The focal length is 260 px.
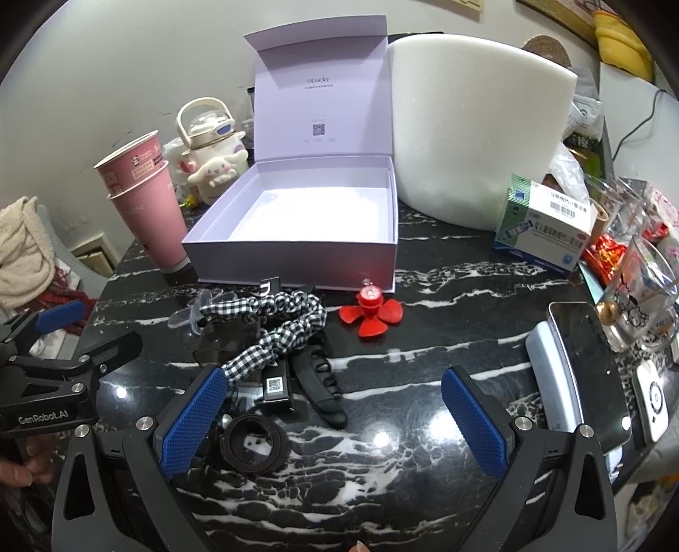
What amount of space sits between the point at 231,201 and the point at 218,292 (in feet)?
0.465

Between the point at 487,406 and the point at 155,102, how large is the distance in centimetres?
80.9

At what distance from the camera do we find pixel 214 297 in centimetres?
26.1

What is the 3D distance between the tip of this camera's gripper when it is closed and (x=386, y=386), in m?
0.078

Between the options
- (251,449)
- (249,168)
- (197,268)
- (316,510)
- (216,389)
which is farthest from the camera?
(249,168)

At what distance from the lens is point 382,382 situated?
0.621 feet

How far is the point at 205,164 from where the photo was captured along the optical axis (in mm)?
328

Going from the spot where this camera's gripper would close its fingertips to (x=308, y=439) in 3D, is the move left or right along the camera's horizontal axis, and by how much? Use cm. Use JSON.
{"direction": "left", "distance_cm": 2.0}

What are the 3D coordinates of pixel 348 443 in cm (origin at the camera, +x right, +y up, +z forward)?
(0.9, -10.7, 15.9)

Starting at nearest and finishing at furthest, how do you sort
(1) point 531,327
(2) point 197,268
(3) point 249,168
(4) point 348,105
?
(1) point 531,327
(2) point 197,268
(4) point 348,105
(3) point 249,168

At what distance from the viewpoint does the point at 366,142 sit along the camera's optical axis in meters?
0.347

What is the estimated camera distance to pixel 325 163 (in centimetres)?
37.5

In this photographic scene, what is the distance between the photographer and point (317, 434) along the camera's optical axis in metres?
0.166

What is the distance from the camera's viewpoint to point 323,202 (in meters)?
0.371

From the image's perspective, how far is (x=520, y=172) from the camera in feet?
0.743

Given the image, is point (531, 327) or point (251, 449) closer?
point (251, 449)

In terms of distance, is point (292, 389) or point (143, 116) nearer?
point (292, 389)

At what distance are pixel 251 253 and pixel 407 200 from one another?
0.766ft

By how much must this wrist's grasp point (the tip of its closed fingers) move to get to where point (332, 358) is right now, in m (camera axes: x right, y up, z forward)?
(-0.003, -0.019, 0.078)

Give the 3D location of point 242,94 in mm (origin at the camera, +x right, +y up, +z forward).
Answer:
(-217, 460, 463)

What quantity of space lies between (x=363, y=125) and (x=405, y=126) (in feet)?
0.230

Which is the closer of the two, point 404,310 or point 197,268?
point 404,310

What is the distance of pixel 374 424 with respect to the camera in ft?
0.548

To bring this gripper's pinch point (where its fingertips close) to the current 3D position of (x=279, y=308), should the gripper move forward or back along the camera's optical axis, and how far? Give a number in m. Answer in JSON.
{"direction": "forward", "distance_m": 0.059}

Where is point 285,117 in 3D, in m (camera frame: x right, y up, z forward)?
(-0.079, 0.276, 0.347)

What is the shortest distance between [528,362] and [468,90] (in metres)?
0.283

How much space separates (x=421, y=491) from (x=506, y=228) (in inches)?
11.03
